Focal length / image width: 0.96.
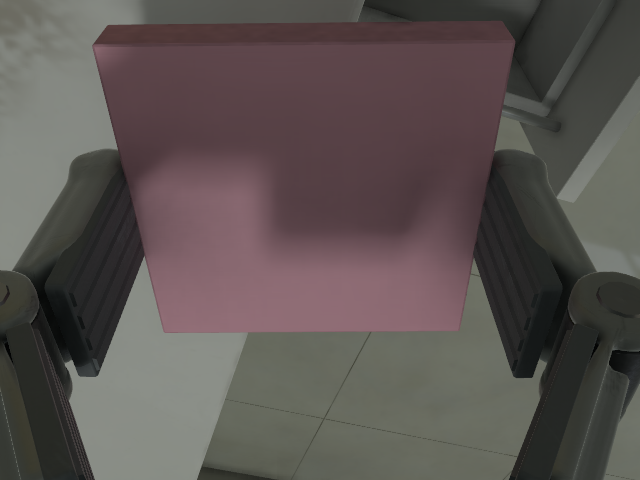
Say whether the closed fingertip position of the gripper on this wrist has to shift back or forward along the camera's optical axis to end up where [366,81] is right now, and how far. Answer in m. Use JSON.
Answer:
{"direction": "back", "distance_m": 0.022}

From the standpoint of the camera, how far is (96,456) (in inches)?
12.41

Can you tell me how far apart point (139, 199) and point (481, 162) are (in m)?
0.07

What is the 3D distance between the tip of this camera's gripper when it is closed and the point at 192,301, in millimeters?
38

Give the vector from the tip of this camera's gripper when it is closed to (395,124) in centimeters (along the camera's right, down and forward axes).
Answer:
(1.7, -1.7, -1.6)

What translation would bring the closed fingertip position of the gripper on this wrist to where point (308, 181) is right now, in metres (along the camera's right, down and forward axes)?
(0.000, -0.006, -0.008)

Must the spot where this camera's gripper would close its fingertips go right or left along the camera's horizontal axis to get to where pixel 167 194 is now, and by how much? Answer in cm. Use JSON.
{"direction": "left", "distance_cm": 3.0}

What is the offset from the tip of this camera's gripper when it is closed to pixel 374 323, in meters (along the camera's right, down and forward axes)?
(0.016, 0.027, 0.019)

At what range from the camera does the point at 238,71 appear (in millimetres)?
113

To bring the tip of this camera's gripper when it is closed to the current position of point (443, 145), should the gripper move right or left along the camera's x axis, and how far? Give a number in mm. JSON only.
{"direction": "right", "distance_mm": 27}

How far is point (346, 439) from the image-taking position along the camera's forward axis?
5.611 feet

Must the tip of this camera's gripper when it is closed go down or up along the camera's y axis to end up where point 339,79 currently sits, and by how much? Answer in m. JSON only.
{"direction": "up", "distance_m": 0.024}

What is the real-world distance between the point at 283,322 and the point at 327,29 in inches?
2.89

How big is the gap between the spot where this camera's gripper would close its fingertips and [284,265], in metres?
0.01

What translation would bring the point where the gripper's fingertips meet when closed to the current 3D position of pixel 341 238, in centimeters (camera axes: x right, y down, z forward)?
(0.7, 0.5, 0.2)

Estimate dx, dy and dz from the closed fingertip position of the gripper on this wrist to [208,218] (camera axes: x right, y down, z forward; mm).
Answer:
(-22, 1, -2)

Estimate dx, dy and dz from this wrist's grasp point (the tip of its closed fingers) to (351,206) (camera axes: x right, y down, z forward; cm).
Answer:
(0.9, -0.1, -0.4)

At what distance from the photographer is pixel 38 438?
0.08 meters

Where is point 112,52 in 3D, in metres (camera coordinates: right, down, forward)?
(-0.037, -0.034, 0.111)

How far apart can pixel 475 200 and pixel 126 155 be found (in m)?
0.07
